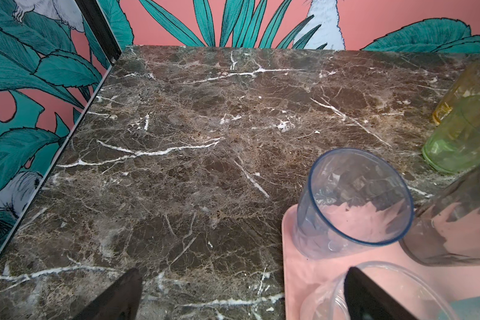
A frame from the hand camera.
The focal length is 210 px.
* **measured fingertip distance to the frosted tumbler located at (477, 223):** 23 cm
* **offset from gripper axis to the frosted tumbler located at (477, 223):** 21 cm right, 4 cm down
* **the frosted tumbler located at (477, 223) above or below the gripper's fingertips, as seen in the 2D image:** above
